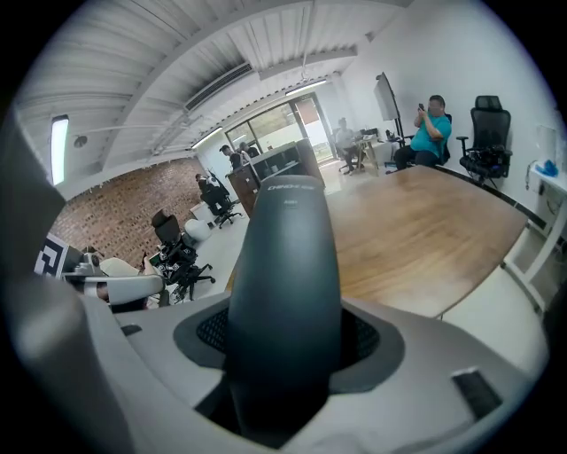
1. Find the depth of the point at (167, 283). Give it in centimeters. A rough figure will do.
Maybe 116 centimeters.
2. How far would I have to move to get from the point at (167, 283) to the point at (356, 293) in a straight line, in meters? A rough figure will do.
Around 1.83 meters, point to point.
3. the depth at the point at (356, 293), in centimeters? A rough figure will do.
Roughly 21 centimeters.
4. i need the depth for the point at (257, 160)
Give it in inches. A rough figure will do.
About 59 inches.
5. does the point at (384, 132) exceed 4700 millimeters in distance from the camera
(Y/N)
N
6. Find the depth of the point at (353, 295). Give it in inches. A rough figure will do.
That's 8 inches.
